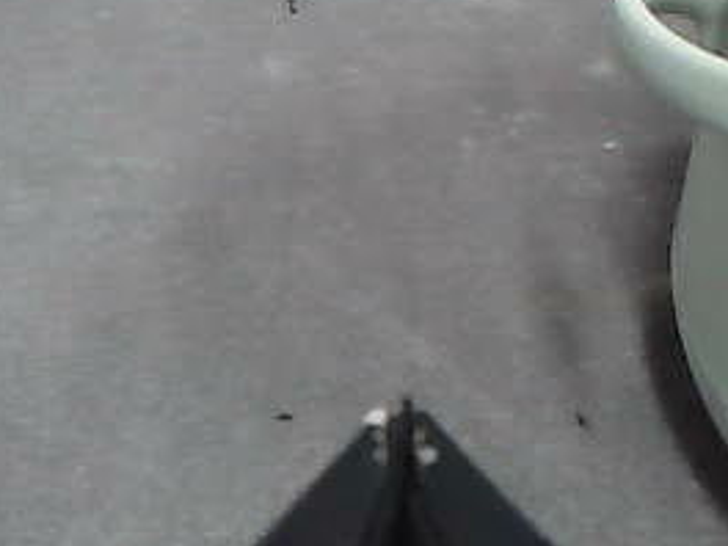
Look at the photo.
### Could you estimate how much farther the point at [638, 175] is from the camera than the point at [340, 337] (cm)? Round it. Reply in plain English.
7cm more distance.

### The point at [448, 494] or the point at [312, 420], farther from camera? Reply in plain English.
Farther: the point at [312, 420]

### Tell which is farther away: the point at [696, 398] or the point at [324, 500]. Reply in plain English.
The more distant is the point at [696, 398].

### What's the range from the camera to the point at [1, 62] (cm)? Round it. Reply in plain English.
Its depth is about 46cm.

